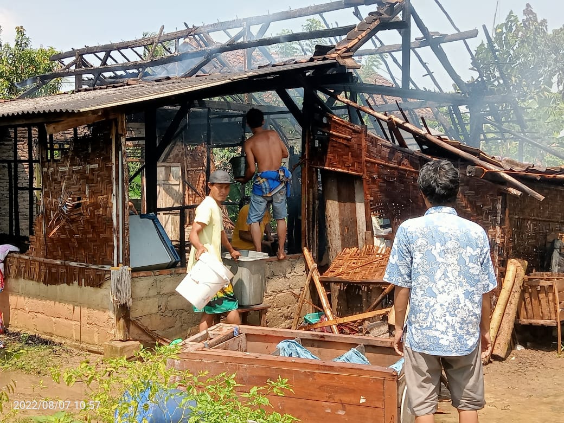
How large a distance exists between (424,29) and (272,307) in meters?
6.73

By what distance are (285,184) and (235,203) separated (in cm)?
233

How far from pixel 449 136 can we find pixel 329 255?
7.11 meters

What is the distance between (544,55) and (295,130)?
33.5 ft

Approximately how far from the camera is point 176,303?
7.14m

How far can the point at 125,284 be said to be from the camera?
654cm

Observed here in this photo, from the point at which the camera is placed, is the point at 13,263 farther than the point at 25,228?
No

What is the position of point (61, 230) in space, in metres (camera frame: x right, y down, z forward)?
(-2.83, 0.24, 7.21)

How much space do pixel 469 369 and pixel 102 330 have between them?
4.72 metres

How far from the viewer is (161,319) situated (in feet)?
22.9

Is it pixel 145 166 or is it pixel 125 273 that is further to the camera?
pixel 145 166

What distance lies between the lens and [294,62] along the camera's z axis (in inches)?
305

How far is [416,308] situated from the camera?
3.46m

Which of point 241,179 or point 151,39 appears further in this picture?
point 151,39

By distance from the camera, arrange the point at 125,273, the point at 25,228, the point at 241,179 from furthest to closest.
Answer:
the point at 25,228
the point at 241,179
the point at 125,273

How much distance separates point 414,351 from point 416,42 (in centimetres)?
1067

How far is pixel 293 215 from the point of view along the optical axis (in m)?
9.07

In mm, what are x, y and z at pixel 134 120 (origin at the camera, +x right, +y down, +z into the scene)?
(-2862, -1766, 10945)

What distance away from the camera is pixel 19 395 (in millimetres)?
5605

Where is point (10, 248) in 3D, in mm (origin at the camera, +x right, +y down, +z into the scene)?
(-3913, 528, 8117)

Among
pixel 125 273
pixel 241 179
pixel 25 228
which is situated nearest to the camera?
pixel 125 273

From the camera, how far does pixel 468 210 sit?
7.11 metres

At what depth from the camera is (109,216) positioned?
21.7 feet
